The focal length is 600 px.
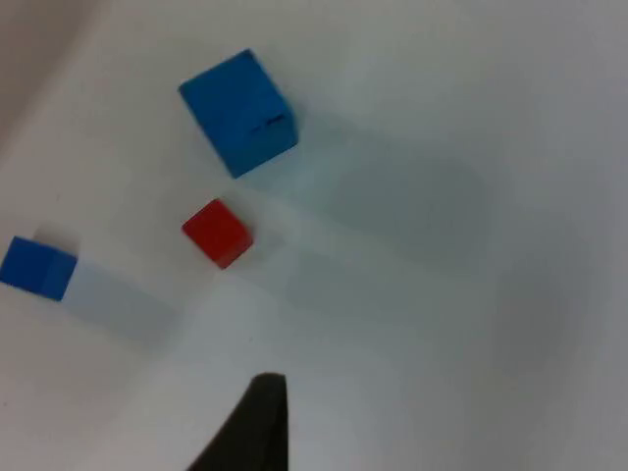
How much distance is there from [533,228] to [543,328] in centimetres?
6.0

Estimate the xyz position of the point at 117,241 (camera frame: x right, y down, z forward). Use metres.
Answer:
(-0.119, -0.007, 0.366)

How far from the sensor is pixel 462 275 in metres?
0.359

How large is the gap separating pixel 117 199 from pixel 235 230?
8.8cm

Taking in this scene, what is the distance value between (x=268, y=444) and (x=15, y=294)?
0.325m

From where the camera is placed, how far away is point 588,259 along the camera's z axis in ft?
1.180

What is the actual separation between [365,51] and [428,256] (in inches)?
5.53

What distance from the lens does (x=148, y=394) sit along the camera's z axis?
0.347m

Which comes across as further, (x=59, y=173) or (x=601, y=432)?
(x=59, y=173)

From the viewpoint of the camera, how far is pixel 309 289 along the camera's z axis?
358mm

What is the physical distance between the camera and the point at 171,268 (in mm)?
362

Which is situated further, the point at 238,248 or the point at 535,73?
the point at 535,73

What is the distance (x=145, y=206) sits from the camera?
1.215 feet

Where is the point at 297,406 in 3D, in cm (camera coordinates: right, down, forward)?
(-0.9, 8.9, 34.5)

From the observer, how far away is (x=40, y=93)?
387mm

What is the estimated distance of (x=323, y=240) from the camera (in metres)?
0.364

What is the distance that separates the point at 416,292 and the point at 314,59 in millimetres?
164

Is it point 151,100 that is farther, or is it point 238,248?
point 151,100

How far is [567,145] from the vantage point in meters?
0.374

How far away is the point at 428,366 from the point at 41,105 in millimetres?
291

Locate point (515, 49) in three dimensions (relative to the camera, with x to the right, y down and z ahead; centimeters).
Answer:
(13.0, -13.1, 38.8)
